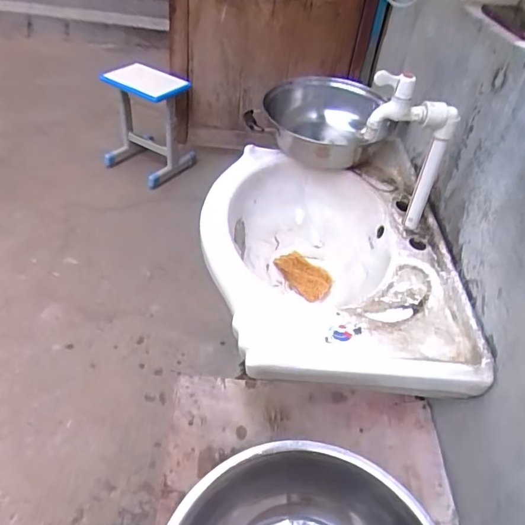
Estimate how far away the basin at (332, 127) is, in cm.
97.3
